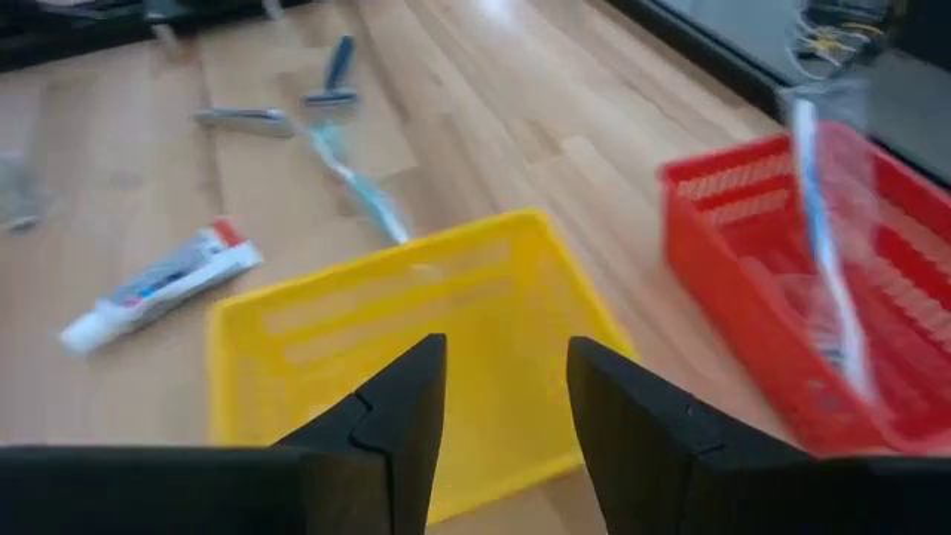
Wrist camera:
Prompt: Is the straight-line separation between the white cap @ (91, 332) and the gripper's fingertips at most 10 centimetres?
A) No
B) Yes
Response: A

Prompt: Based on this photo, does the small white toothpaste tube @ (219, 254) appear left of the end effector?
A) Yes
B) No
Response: A

